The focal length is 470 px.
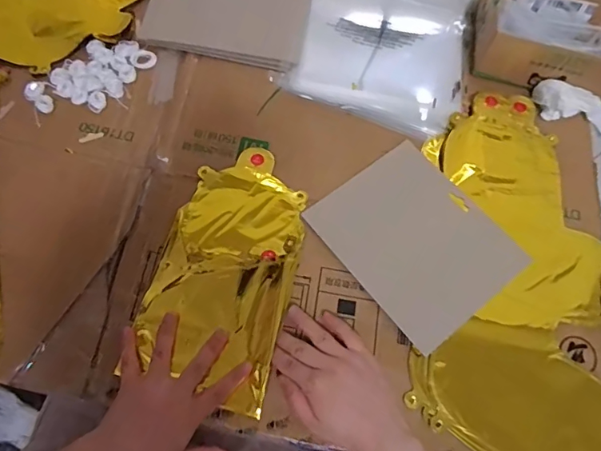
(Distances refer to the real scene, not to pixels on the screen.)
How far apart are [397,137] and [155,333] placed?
1.135ft

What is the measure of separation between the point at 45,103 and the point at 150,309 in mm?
281

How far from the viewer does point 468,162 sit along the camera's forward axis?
551mm

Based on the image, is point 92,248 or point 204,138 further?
point 204,138

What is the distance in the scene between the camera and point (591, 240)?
1.724ft

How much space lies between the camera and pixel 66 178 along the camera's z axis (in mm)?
500

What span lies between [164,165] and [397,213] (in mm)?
269

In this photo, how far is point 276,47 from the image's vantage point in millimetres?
598

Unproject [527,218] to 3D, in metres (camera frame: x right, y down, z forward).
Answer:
(0.251, -0.008, 0.532)

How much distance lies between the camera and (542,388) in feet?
1.51

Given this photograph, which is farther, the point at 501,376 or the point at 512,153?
the point at 512,153

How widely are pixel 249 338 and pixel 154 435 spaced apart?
0.392ft

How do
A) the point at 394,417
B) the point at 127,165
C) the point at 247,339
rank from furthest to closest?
1. the point at 127,165
2. the point at 247,339
3. the point at 394,417

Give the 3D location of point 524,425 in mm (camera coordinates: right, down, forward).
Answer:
(214, 192, 460)

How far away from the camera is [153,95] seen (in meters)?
0.56

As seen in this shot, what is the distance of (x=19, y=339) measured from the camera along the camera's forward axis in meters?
0.44

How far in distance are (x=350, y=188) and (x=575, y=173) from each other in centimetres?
27.2

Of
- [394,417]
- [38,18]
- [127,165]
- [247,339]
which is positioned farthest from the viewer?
[38,18]

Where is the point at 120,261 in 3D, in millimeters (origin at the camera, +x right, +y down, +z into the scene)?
(-189, 38, 481)

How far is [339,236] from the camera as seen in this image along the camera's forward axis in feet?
1.68

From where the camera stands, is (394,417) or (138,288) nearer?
(394,417)

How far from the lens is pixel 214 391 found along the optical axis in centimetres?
43.4

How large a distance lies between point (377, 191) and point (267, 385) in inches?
9.49
